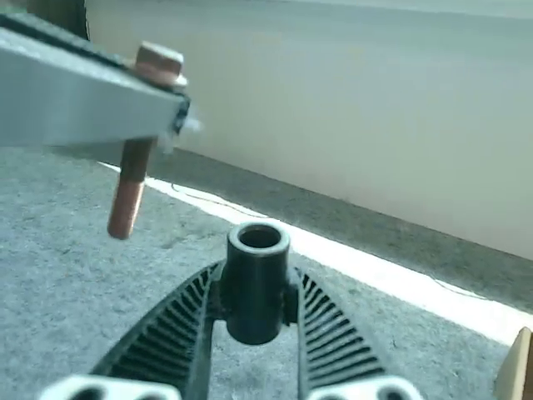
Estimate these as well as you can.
How wide is the black sleeve from the gripper's point of view? Something like 0.020m.
how long is the black sleeve actually, not in the image Somewhere around 0.037m.
farther from camera: the black sleeve or the bolt? That would be the bolt.
Straight-line distance, the bolt at (x=133, y=167) to the black sleeve at (x=258, y=279)? About 0.066m, straight-line.
